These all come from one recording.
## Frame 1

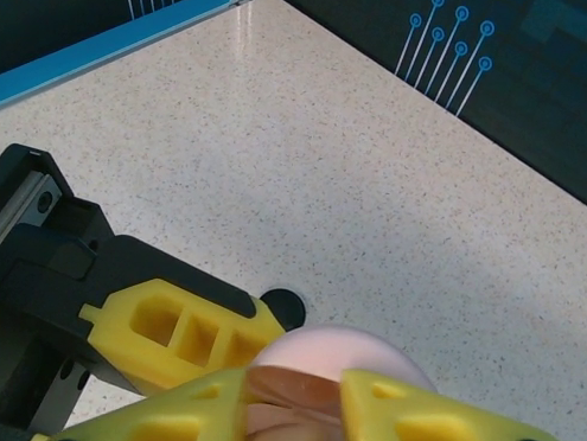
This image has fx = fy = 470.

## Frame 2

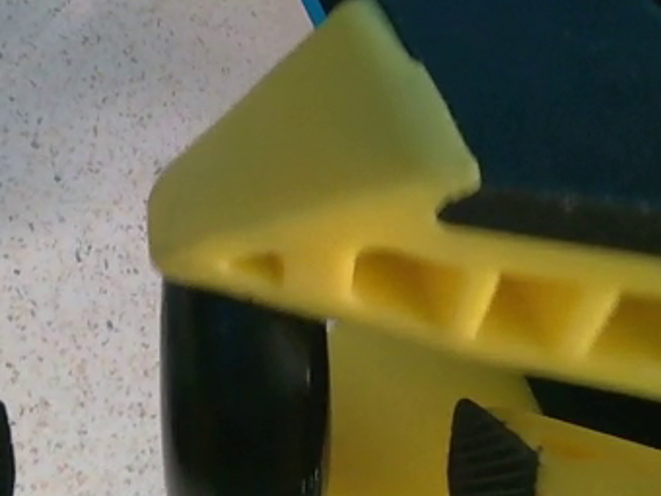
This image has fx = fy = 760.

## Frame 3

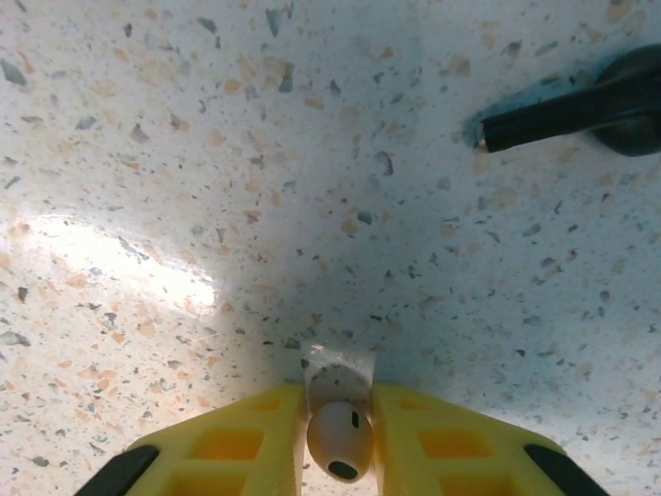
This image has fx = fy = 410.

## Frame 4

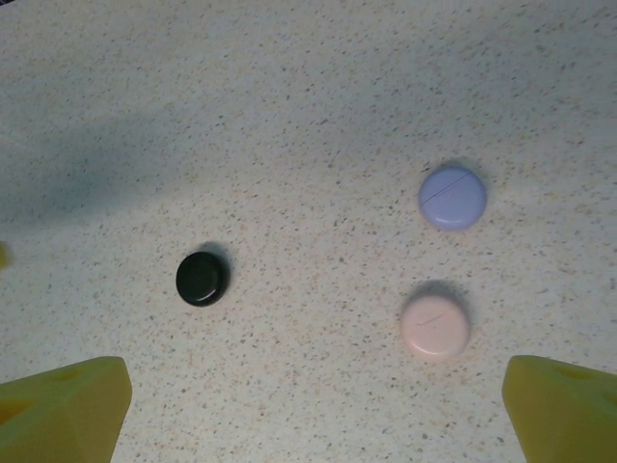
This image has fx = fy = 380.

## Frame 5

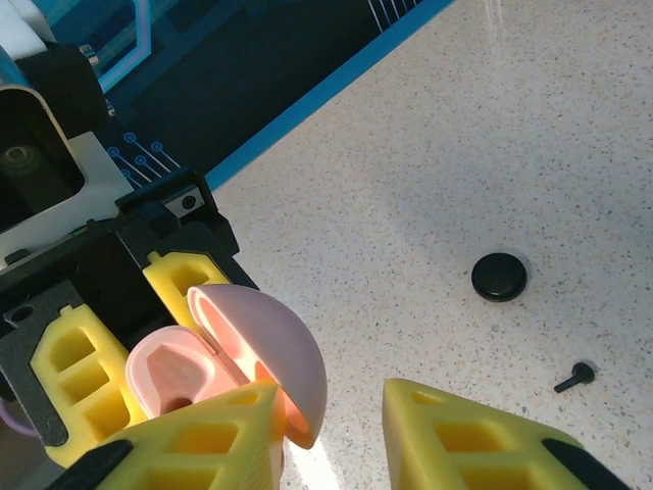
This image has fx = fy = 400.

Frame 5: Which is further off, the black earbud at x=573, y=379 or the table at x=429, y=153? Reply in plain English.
My answer is the table.

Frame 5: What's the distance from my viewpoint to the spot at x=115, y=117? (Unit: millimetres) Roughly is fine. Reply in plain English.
Around 615 millimetres.

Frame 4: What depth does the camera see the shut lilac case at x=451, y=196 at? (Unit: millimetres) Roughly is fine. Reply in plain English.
About 279 millimetres from the camera.

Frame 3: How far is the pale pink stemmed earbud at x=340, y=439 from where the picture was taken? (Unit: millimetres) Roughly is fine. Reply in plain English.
It's roughly 83 millimetres from the lens.

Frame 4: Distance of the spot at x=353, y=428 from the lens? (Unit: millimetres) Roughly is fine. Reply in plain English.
The depth is 286 millimetres.

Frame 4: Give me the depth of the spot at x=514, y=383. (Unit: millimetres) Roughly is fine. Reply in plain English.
Somewhere near 90 millimetres.

